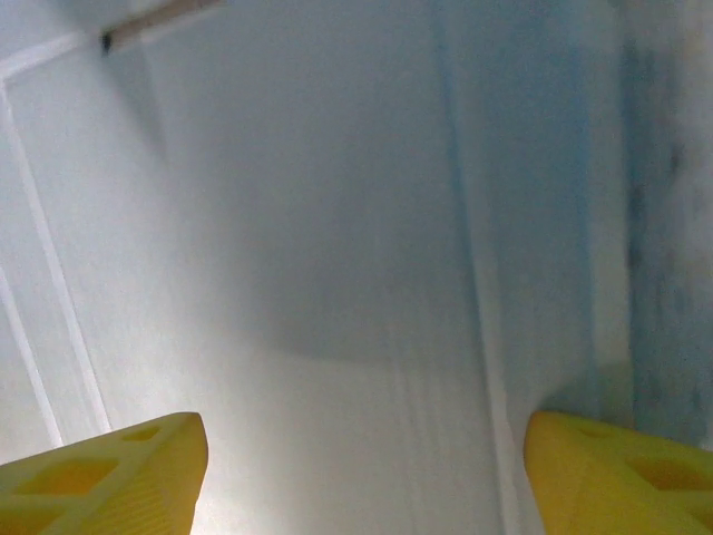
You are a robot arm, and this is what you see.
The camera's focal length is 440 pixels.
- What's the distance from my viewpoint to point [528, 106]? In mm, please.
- 79 millimetres.
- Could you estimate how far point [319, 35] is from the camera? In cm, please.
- 9.1 centimetres.
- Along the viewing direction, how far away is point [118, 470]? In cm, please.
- 6.6 centimetres.
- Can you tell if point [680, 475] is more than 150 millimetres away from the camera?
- No.
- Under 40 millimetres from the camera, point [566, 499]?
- No.
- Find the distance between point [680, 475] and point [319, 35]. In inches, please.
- 4.1 inches.
